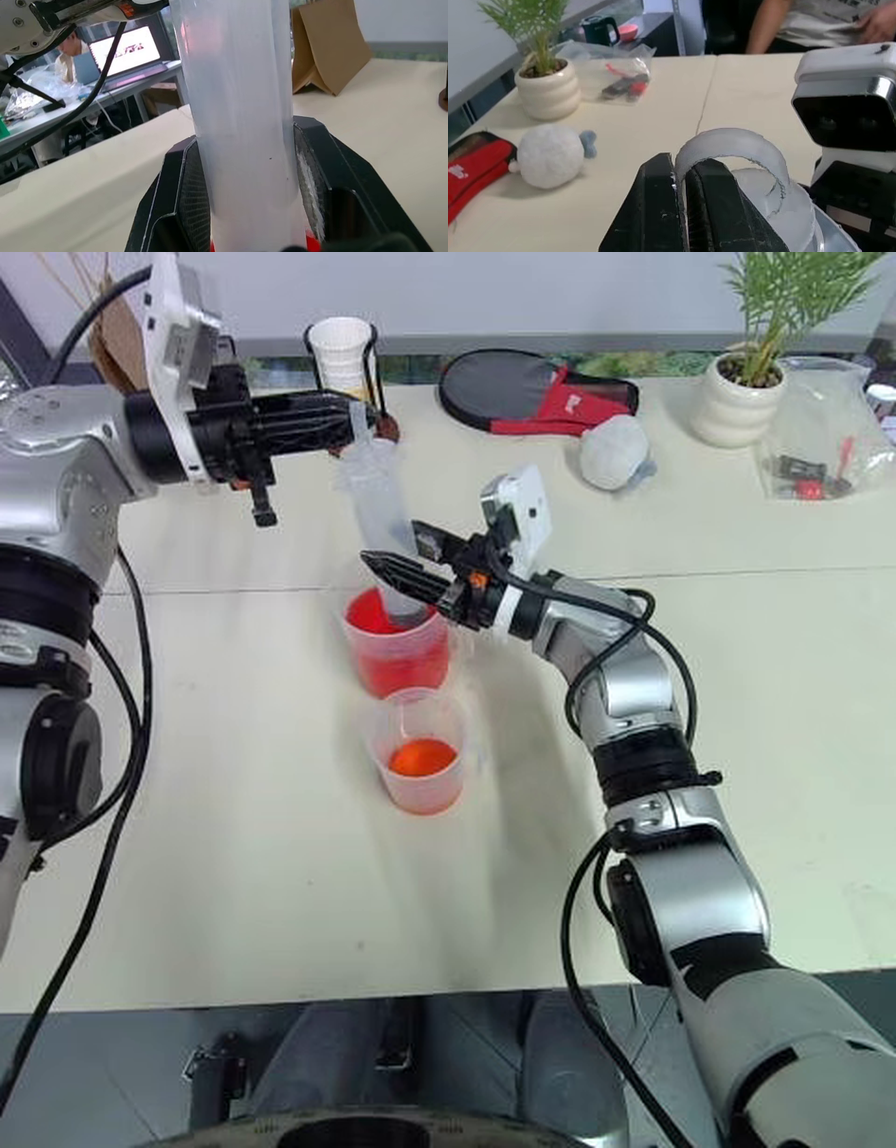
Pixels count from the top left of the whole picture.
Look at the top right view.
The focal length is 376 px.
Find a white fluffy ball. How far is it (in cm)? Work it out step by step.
Pixel: (549, 157)
Edges: (517, 156), (583, 156)
Apparent span = 583 - 517 = 66 px
Real span ~ 7.5 cm
Distance from the camera = focal length * real span / apparent span = 376 * 7.5 / 66 = 42.7 cm
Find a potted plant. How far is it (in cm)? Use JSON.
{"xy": [542, 58], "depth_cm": 57.3}
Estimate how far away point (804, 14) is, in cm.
108.3
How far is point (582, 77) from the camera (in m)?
0.643
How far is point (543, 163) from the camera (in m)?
0.421
